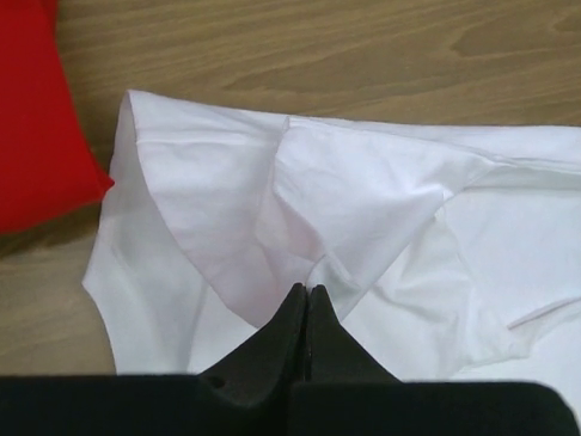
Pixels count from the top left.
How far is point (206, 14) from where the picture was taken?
Close to 13.7 inches.
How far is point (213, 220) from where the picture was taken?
Close to 11.9 inches.
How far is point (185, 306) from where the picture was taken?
Close to 12.5 inches.
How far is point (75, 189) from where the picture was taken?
Close to 9.9 inches.
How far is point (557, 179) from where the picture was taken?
Close to 14.9 inches.
